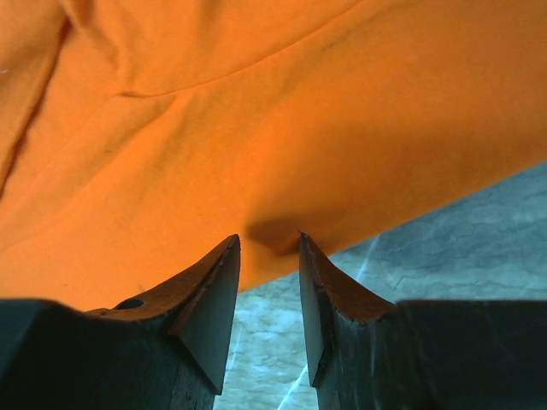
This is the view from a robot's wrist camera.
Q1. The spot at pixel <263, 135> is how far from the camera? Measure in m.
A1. 0.13m.

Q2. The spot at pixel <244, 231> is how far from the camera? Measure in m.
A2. 0.16m.

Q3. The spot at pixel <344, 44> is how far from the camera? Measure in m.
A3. 0.11m.

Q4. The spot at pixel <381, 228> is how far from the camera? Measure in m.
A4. 0.14m.

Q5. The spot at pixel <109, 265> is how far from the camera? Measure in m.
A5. 0.19m.

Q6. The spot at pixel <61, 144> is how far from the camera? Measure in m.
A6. 0.16m.

